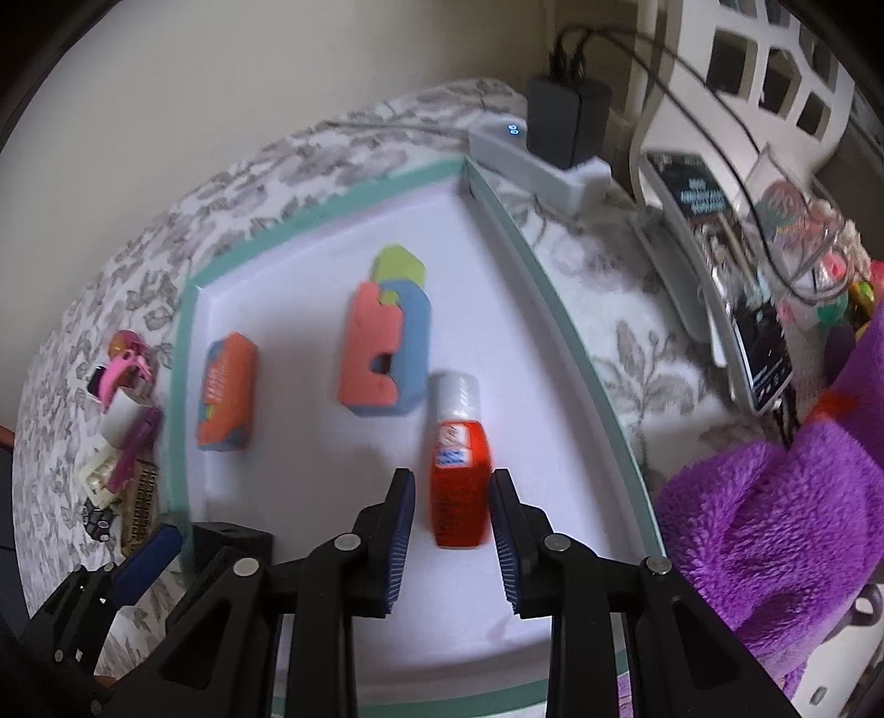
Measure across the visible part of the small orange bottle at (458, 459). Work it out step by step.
True size ≈ 2.4 cm
Endpoints: (431, 459), (491, 461)
Size in pixels = √((491 - 431)² + (461 - 459)²) = 60 px
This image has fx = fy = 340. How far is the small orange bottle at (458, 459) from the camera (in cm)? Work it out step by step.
Depth = focal length · true size / size in pixels = 340 · 2.4 / 60 = 13.6 cm
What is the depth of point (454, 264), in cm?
19.1
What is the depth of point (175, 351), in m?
0.17
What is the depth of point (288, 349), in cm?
18.8
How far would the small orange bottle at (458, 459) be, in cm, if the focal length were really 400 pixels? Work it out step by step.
Depth = focal length · true size / size in pixels = 400 · 2.4 / 60 = 16.0 cm
